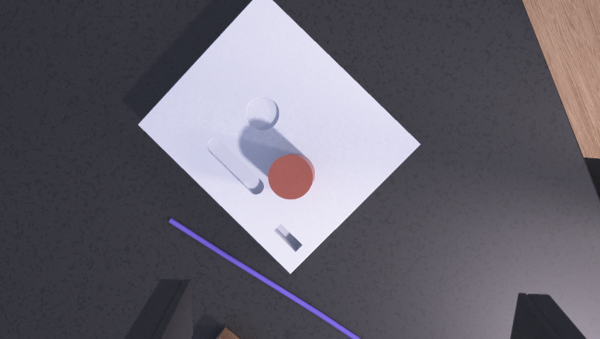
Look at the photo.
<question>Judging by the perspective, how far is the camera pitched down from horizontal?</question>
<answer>around 84 degrees</answer>
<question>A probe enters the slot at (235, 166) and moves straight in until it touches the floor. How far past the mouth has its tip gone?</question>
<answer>around 7mm</answer>
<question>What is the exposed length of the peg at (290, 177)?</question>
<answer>around 38mm</answer>
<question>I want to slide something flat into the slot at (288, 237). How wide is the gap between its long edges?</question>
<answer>around 9mm</answer>
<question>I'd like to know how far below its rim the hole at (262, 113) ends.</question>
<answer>around 4mm</answer>
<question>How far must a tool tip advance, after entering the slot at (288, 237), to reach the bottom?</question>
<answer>around 15mm</answer>
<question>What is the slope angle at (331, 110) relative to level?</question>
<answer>around 0 degrees</answer>
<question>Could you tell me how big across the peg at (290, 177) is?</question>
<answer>around 34mm</answer>
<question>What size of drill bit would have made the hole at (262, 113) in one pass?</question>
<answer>around 28mm</answer>
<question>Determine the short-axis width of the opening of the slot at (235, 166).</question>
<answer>around 14mm</answer>
